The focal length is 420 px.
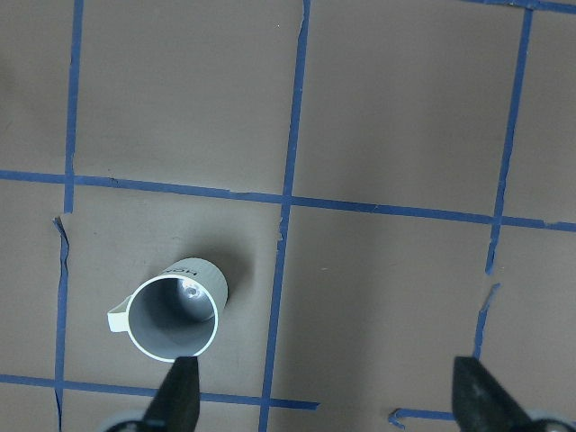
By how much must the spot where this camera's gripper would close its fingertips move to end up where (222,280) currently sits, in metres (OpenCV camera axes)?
(-0.086, 0.010, 0.292)

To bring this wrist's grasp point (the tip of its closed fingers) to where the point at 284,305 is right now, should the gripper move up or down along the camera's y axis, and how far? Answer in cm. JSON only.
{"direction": "down", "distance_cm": 4.3}

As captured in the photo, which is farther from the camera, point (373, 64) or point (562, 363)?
point (562, 363)

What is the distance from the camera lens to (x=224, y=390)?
0.485 m

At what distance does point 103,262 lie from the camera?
1.530 feet

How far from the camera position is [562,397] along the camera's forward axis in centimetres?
49.4

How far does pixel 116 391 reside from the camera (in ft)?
1.581

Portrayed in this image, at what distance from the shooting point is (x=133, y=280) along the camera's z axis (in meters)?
0.469

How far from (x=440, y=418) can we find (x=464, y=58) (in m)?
0.412

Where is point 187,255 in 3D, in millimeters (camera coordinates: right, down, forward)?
(-115, 42, 468)

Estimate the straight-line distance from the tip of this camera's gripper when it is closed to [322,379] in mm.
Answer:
351

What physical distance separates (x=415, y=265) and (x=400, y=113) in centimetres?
16.9

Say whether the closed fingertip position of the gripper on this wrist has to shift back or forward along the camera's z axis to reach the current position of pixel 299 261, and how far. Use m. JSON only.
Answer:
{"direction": "forward", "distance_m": 0.310}

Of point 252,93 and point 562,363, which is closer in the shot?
point 252,93

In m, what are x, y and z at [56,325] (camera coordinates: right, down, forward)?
(-0.265, 0.122, 0.472)

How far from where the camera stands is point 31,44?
44.0cm

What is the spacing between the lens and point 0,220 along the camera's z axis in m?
0.459

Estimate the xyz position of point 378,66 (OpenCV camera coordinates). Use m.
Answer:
(0.095, -0.163, 0.450)

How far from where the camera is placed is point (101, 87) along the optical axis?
17.58 inches

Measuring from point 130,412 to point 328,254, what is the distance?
29.5cm

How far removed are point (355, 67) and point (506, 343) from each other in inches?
14.18

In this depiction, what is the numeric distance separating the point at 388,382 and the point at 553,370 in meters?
0.196

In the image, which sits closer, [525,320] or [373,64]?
[373,64]

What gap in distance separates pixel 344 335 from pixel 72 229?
0.327 meters

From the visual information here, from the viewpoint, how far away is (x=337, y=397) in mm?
488
